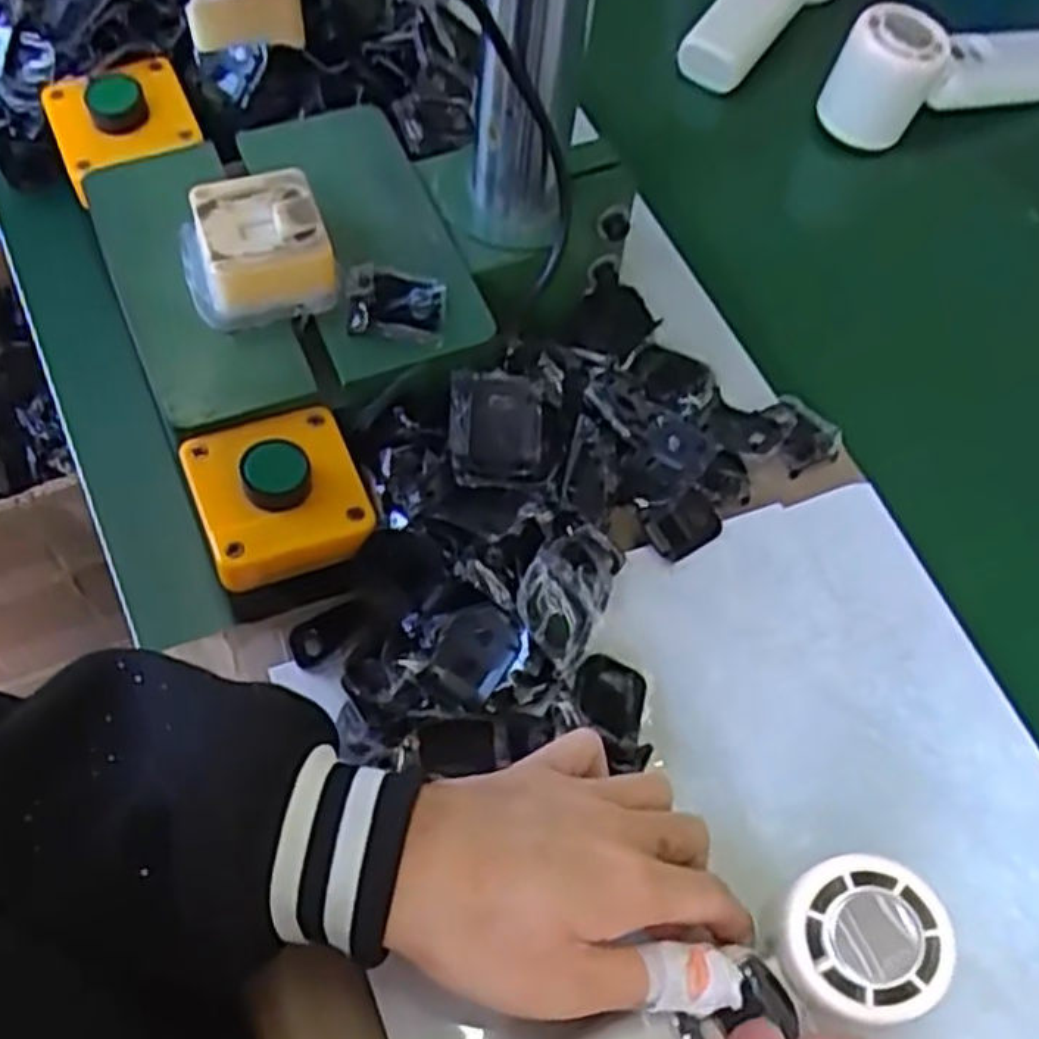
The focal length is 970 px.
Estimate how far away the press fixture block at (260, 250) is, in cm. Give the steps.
Endpoints: (241, 176), (271, 322)
True size ≈ 6.8 cm
Size in pixels = √((271 - 241)² + (322 - 176)²) = 149 px
Depth = focal length × true size / size in pixels = 970 × 6.8 / 149 = 44.3 cm
